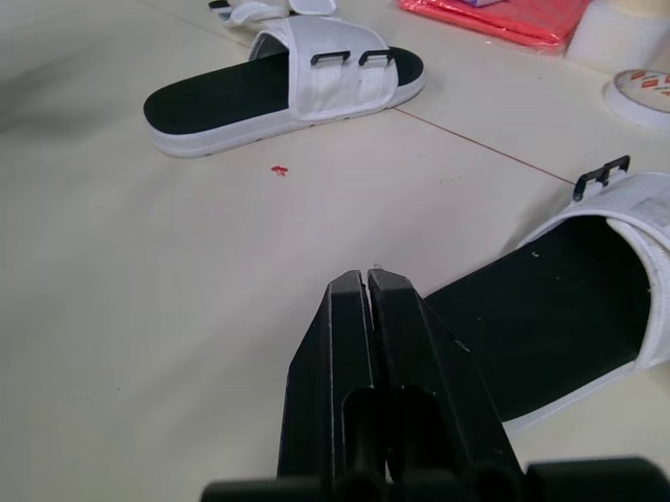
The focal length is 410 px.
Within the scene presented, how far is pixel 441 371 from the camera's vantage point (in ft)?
0.208

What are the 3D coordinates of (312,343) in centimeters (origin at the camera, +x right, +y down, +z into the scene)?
(-0.4, 1.6, 7.3)

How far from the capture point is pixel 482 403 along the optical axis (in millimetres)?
61

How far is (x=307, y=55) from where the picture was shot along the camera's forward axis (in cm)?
32.1

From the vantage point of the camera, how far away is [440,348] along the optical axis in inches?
2.65

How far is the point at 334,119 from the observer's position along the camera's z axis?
354 mm

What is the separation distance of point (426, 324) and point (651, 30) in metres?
0.505

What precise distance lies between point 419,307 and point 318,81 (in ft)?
0.975

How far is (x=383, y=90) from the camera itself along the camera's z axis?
0.353 metres

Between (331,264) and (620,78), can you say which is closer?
(331,264)

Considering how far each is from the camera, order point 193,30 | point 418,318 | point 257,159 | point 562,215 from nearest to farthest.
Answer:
point 418,318 < point 562,215 < point 257,159 < point 193,30

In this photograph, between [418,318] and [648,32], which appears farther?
[648,32]

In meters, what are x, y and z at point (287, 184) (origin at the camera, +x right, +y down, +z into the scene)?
(-0.037, -0.052, 0.306)

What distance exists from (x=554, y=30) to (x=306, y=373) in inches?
21.26

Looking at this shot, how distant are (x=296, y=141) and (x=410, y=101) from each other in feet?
0.406

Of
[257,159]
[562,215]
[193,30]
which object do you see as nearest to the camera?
[562,215]

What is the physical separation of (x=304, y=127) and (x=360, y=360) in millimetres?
310

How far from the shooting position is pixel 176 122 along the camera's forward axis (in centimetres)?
32.2

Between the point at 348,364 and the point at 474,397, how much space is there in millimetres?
20

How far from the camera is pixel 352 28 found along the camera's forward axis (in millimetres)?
359

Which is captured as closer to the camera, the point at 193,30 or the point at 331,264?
the point at 331,264

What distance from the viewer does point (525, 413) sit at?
18.7cm

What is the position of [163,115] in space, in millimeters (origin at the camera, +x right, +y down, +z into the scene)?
(-140, -112, 327)
